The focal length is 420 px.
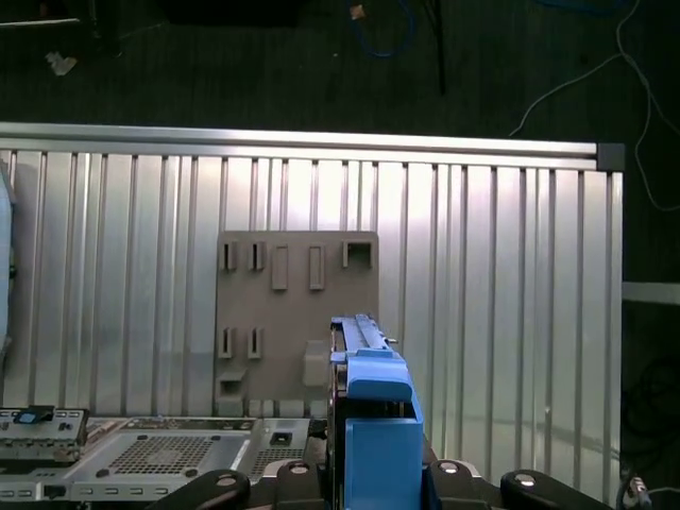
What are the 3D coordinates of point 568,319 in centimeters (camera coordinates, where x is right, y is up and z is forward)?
(30.3, -7.8, 55.4)

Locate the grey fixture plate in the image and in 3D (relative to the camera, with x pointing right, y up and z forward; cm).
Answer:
(299,308), at (-5.3, -6.2, 53.8)

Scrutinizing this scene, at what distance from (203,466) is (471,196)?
1.460ft

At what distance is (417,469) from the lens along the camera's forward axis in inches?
4.22

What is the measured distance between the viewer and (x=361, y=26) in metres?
1.378

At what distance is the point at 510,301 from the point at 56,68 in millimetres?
1578

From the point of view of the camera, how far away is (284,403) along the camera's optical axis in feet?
1.779

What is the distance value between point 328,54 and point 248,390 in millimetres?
1191

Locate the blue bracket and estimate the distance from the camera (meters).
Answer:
[377, 426], 0.108 meters

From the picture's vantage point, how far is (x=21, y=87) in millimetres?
1370

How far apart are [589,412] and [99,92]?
158.3 centimetres

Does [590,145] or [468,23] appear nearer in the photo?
[590,145]

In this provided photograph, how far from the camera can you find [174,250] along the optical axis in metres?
0.547

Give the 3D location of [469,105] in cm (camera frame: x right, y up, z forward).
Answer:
(42.0, 50.5, 136.6)

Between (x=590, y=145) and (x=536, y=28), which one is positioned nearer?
(x=590, y=145)

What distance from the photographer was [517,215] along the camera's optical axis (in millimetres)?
557

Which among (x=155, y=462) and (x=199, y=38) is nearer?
(x=155, y=462)

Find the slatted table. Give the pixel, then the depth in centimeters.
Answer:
(510, 299), 55.3 centimeters

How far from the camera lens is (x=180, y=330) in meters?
0.544

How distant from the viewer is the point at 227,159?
0.552 metres
